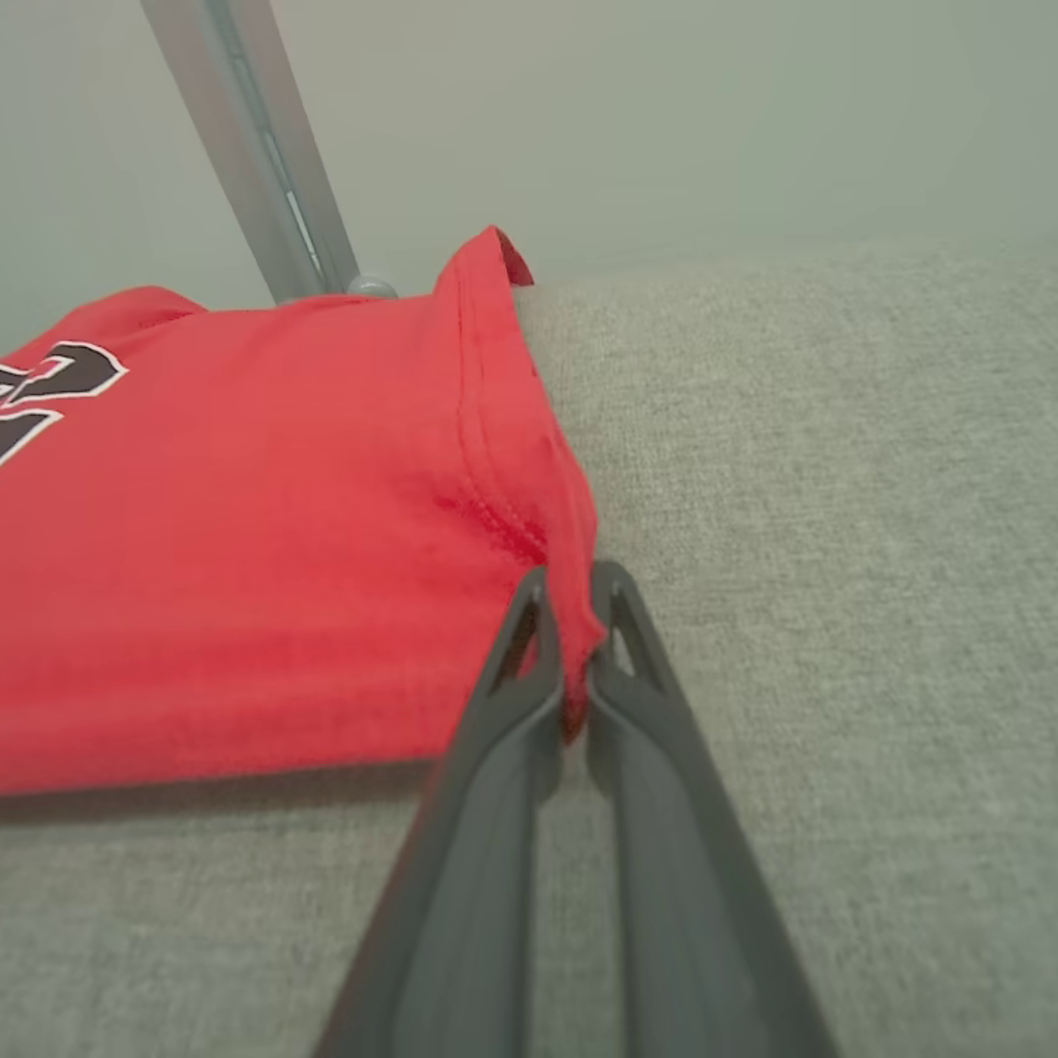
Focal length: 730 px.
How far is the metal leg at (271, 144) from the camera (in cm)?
51.0
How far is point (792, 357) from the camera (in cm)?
19.1
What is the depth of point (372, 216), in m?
0.530
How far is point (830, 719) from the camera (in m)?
0.114
